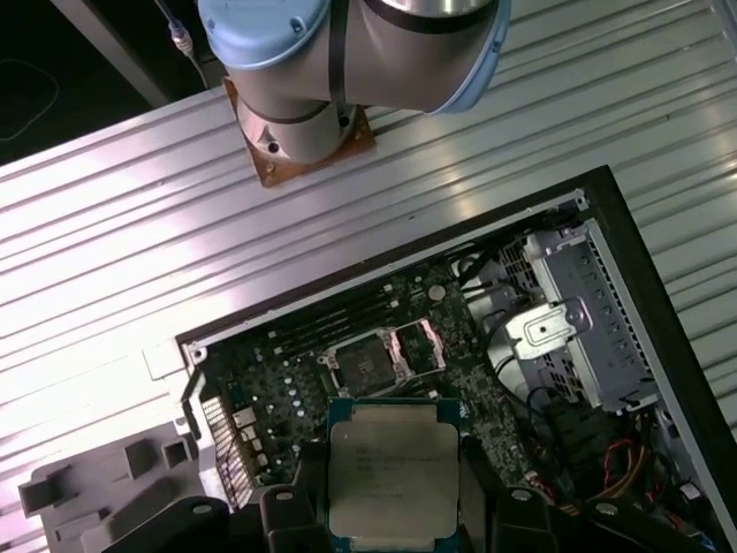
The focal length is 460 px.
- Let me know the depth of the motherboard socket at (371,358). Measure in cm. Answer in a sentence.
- The motherboard socket at (371,358) appears at a camera distance of 55.0 centimetres.
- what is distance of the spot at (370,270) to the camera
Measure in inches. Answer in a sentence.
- From the viewpoint of this photo, the spot at (370,270) is 16.2 inches away.
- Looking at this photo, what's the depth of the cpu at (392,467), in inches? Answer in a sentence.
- In this image, the depth of the cpu at (392,467) is roughly 5.9 inches.
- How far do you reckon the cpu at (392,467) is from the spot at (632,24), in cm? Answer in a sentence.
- In the real scene, the cpu at (392,467) and the spot at (632,24) are separated by 72.3 centimetres, point to point.
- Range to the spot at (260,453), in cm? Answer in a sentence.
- Measured from the camera, the spot at (260,453) is 52.8 centimetres away.
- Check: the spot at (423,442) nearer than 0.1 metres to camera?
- no
